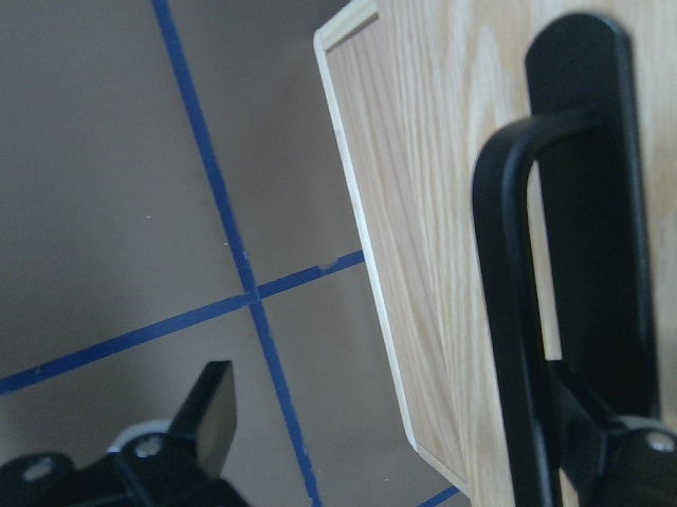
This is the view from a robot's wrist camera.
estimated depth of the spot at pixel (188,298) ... 12.8in.
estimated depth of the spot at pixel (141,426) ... 12.7in.
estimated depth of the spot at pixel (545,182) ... 6.2in.
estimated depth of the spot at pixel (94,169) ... 11.6in.
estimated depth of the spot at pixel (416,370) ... 14.0in.
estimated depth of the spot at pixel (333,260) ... 14.4in.
